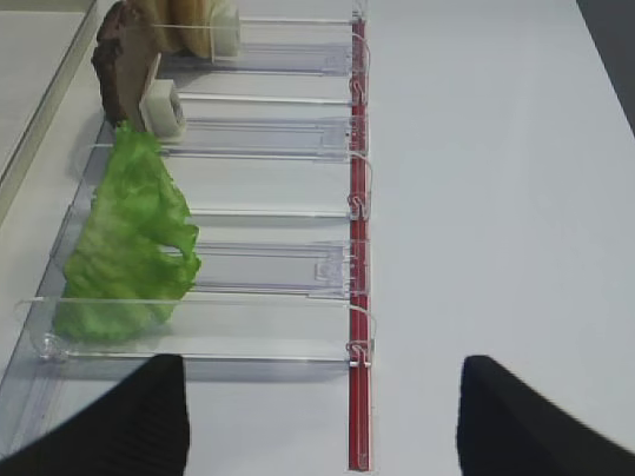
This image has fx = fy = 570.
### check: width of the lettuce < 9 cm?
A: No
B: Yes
B

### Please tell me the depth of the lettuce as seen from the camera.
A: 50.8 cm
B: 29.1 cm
B

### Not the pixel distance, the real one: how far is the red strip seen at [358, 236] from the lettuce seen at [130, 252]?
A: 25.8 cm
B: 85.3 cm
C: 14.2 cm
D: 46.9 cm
C

